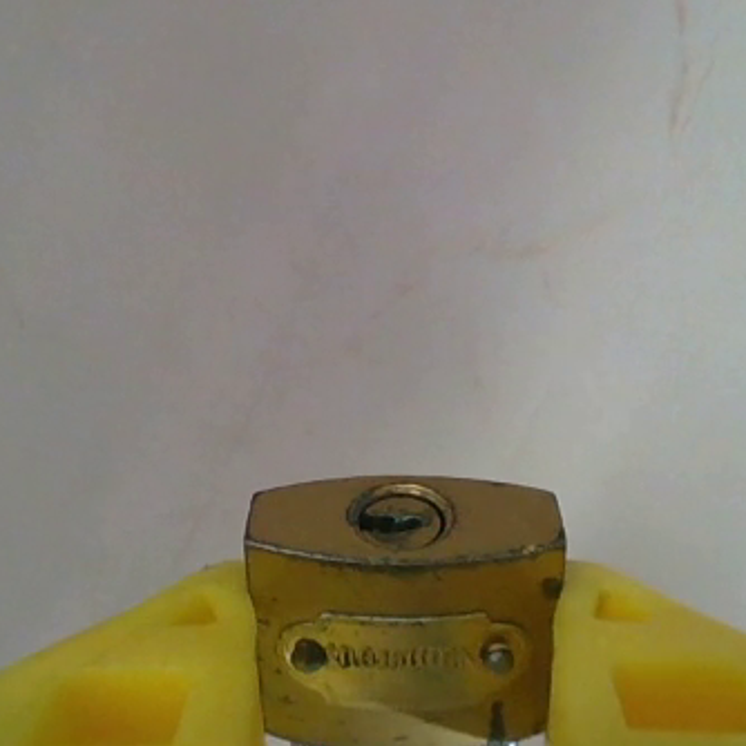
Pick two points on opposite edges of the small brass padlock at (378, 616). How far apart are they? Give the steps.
Real size ≈ 2.7 cm
Endpoints: (257, 616), (552, 616)
Size in the image = 552 - 257 = 295 px
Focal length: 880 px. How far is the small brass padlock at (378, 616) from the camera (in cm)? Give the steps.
Distance = focal length * real size / size in the image = 880 * 2.7 / 295 = 8.1 cm
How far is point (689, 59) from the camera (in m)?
0.176
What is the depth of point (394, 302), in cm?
17.5
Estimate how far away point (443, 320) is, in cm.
17.5
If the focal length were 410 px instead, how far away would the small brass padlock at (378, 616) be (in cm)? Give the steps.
Distance = focal length * real size / size in the image = 410 * 2.7 / 295 = 3.8 cm
